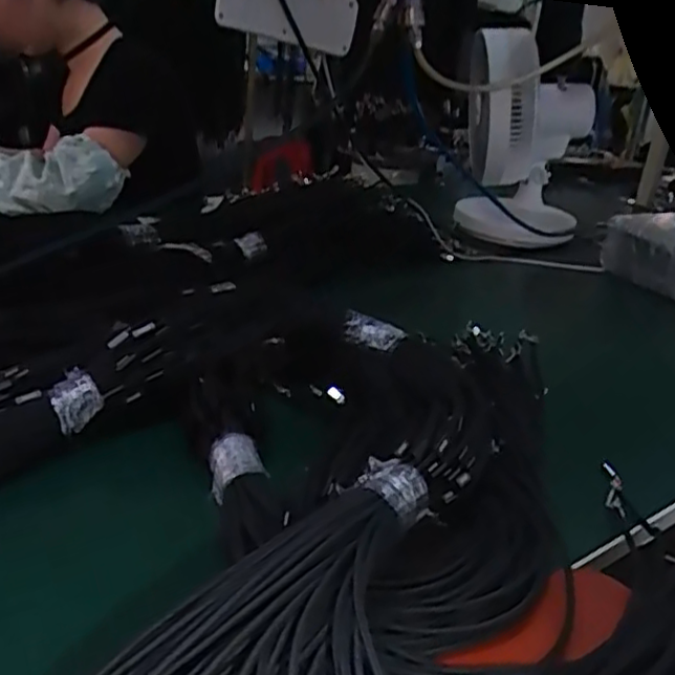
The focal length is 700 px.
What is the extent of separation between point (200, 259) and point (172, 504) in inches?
13.33

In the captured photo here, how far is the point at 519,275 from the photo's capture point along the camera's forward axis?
1.087 m

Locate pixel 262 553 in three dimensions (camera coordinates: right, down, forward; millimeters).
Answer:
(-38, 110, 353)

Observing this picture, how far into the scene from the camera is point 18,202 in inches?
39.75

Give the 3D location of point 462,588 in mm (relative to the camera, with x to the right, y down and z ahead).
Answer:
(73, 147, 407)

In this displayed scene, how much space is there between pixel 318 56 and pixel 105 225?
38.3 centimetres

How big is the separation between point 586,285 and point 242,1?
63.4 cm

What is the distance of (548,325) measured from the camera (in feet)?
3.444

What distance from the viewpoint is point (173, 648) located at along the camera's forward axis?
309mm

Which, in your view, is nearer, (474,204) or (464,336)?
(464,336)

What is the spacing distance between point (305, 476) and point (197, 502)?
76 millimetres

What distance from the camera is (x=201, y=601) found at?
32.9 cm

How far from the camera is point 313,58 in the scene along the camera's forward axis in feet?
3.026

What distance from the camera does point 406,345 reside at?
2.060 feet

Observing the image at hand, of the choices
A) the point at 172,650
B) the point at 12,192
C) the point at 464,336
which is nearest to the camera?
the point at 172,650

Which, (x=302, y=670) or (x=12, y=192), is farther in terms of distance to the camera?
(x=12, y=192)

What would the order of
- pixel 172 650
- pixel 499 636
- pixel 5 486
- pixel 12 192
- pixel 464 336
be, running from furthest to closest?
pixel 12 192 → pixel 464 336 → pixel 5 486 → pixel 499 636 → pixel 172 650

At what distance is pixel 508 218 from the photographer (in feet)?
3.769

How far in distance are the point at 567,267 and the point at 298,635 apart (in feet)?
2.943

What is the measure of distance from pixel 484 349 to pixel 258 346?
26.2 centimetres

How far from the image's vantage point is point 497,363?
2.415 feet

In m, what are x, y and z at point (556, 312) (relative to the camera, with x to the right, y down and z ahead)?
(0.332, -0.037, 1.057)

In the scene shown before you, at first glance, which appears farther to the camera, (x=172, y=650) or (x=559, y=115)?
(x=559, y=115)
